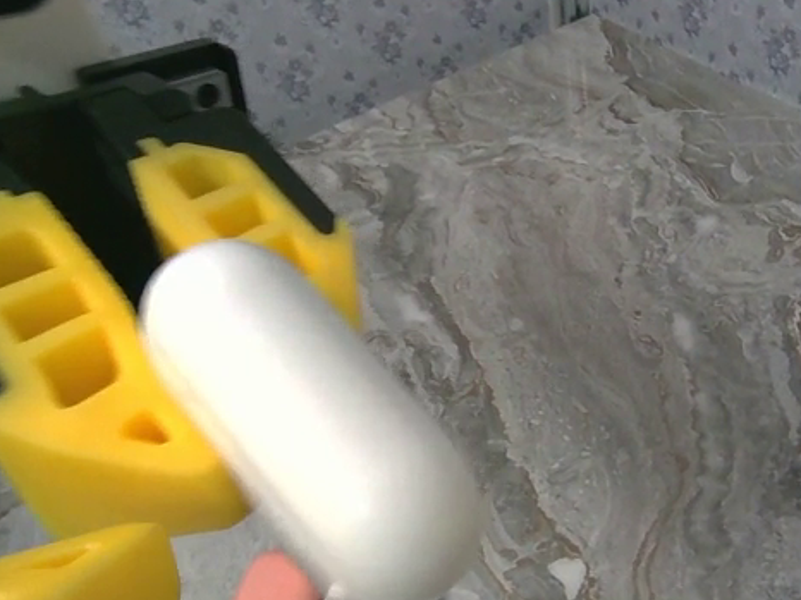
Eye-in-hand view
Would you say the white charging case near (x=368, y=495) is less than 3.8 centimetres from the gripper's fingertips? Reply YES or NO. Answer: YES
